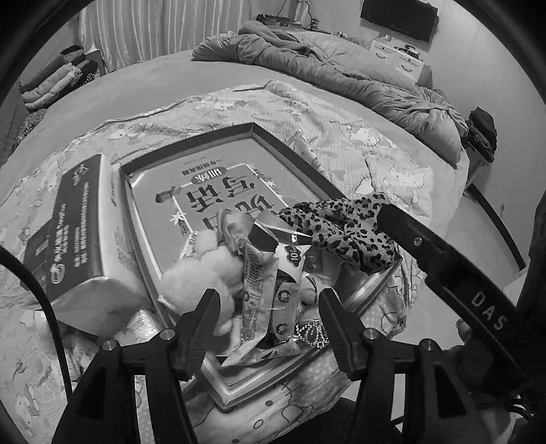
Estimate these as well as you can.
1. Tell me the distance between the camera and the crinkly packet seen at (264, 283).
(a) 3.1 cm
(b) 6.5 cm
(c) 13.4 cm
c
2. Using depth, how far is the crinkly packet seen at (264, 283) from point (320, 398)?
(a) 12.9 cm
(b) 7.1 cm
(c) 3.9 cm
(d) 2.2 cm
a
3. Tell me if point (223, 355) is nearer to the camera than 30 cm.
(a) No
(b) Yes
b
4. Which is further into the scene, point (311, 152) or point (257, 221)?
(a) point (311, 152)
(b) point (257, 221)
a
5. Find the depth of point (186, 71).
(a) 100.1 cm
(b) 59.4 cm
b
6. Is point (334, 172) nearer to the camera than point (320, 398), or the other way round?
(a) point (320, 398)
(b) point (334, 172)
a
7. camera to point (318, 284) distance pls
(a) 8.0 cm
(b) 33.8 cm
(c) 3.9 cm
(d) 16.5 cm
d
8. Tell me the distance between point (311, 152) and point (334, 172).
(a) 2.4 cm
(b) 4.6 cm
b
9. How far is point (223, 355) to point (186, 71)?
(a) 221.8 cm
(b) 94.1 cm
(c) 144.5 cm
b
